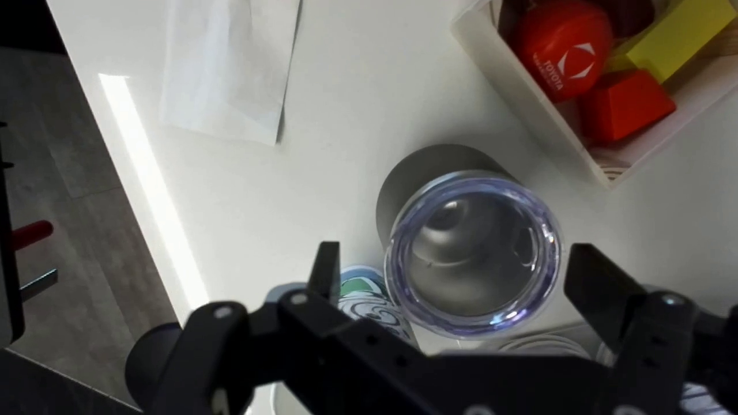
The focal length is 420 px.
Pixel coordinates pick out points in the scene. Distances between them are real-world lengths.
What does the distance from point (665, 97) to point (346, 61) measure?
198 mm

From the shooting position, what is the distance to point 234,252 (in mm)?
324

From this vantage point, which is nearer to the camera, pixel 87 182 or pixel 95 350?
pixel 87 182

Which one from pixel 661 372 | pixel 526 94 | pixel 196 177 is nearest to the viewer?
pixel 661 372

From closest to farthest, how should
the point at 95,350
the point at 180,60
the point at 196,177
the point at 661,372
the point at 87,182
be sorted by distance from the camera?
1. the point at 661,372
2. the point at 180,60
3. the point at 196,177
4. the point at 87,182
5. the point at 95,350

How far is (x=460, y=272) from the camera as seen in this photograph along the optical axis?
251 millimetres

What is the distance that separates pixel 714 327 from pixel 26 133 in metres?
1.492

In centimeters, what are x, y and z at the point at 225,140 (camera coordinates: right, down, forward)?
(-10.4, -4.9, 30.0)

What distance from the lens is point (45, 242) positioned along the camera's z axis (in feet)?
4.092

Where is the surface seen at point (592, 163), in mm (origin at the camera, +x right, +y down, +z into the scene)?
(128, -26, 244)

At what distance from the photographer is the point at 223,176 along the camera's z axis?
0.307 meters

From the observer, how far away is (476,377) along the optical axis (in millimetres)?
83

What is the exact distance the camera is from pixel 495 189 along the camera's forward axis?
0.606 feet

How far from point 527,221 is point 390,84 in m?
0.146

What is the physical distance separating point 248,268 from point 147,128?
124mm

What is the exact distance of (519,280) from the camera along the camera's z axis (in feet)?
0.675

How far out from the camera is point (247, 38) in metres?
0.280

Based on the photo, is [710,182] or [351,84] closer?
[351,84]

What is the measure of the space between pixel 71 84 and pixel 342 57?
1167mm

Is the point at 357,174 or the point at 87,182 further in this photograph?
the point at 87,182

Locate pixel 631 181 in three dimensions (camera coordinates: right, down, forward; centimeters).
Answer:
(19.1, -2.1, 31.2)

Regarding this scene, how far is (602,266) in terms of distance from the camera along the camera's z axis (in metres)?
0.136

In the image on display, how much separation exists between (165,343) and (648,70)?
1.419 metres
